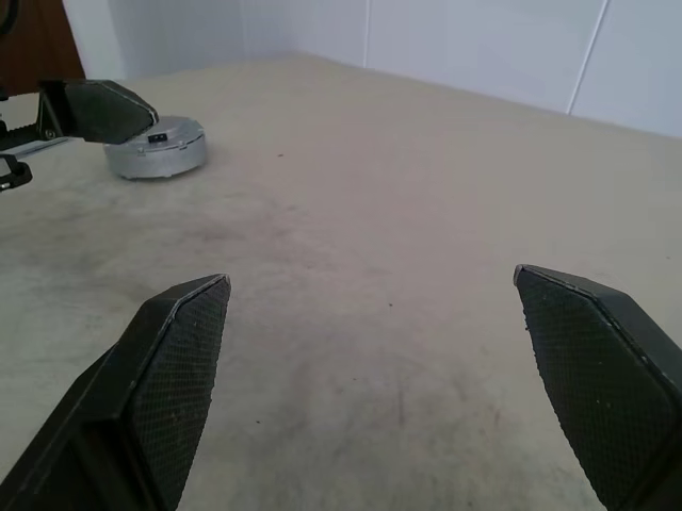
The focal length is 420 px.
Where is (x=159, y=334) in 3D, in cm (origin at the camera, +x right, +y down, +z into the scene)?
(-2.9, 1.3, 6.8)

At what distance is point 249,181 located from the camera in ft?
1.178

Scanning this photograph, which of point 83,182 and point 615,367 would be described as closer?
point 615,367

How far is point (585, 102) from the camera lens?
0.546m

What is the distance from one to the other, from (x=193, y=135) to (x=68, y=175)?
0.115 metres

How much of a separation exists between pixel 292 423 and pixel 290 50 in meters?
0.843

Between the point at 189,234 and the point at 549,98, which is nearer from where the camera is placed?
the point at 189,234

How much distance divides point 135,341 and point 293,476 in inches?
4.45

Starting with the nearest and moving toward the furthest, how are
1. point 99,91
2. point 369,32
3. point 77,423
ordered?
point 77,423 → point 99,91 → point 369,32

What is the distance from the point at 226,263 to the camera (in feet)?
0.857

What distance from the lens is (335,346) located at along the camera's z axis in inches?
8.25

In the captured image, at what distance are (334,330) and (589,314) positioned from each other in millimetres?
154

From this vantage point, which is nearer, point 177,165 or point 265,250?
point 265,250

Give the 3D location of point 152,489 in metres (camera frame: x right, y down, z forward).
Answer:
(-0.028, 0.036, 0.063)

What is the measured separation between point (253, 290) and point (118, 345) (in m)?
0.175

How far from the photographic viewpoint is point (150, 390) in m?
0.063

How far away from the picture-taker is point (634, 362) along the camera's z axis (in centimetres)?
6.3

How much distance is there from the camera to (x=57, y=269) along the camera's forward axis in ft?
0.816

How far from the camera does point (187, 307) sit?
77mm

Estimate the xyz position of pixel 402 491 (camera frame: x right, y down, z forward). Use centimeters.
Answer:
(2.4, 8.7, 15.2)

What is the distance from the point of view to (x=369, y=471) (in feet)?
0.518

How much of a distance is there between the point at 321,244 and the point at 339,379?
0.111m

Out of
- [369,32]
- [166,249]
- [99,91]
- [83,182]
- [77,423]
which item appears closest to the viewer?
[77,423]
